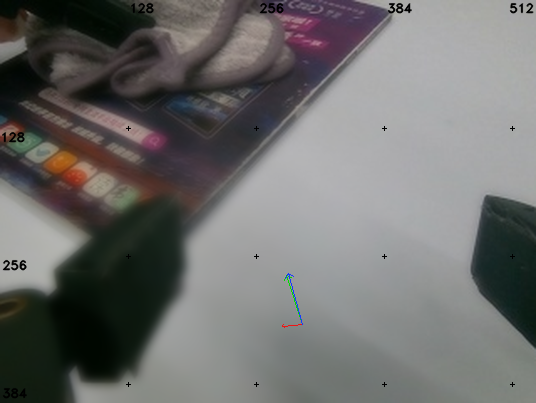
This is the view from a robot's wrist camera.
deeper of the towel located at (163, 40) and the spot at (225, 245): The towel located at (163, 40)
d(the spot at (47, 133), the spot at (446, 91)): 8.6 inches
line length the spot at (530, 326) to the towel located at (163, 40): 7.7 inches
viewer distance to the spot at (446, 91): 8.1 inches
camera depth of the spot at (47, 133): 7.6 inches
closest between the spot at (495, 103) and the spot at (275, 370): The spot at (275, 370)
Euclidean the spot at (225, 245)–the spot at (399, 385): 3.1 inches
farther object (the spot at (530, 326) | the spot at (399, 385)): The spot at (399, 385)
